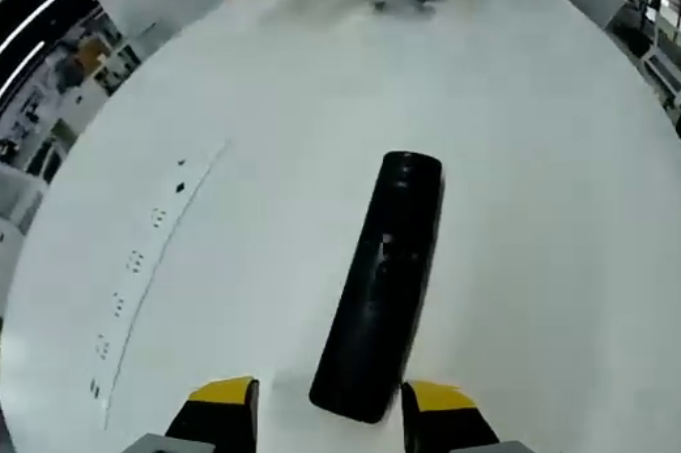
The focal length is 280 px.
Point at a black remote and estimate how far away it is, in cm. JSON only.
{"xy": [374, 325], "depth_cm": 13.2}
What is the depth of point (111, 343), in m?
0.179
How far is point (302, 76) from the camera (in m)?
0.260
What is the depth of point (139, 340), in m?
0.175
